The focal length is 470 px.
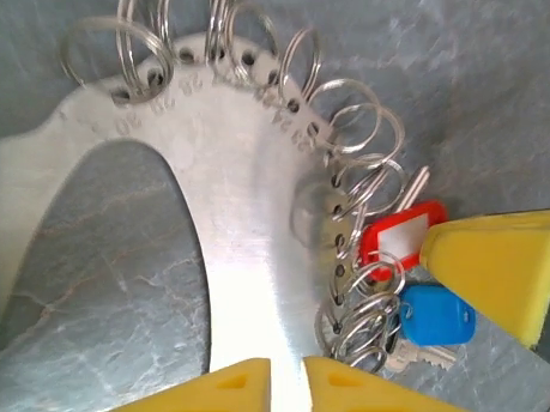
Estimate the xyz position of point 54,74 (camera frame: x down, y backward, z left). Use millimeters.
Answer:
(-29, -103, 48)

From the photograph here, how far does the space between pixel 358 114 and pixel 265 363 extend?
96mm

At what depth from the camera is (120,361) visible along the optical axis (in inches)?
4.63

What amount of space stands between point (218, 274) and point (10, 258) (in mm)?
52

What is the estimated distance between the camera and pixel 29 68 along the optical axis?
10.0 centimetres

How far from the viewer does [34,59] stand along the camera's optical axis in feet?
0.33

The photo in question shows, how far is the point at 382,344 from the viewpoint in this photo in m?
0.17

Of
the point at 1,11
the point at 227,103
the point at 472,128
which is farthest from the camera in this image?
the point at 472,128

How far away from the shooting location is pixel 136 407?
0.07 metres

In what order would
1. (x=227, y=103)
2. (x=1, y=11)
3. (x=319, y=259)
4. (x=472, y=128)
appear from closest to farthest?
1. (x=1, y=11)
2. (x=227, y=103)
3. (x=319, y=259)
4. (x=472, y=128)

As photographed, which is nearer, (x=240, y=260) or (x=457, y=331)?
(x=240, y=260)

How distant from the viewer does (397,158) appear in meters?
0.17

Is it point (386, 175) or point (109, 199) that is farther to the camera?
point (386, 175)

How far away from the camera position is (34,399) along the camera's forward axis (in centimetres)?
10.7

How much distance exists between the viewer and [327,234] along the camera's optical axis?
153 mm

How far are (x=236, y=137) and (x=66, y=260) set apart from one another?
2.11 inches

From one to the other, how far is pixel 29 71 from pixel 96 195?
0.03 metres

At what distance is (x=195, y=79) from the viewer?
0.401 feet

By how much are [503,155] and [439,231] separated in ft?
0.25

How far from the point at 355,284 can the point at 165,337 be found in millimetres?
66

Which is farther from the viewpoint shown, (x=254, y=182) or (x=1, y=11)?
(x=254, y=182)

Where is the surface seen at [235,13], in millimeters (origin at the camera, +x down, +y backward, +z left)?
(-52, -127, 11)

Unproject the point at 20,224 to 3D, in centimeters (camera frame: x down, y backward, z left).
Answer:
(0.4, -10.2, 5.5)
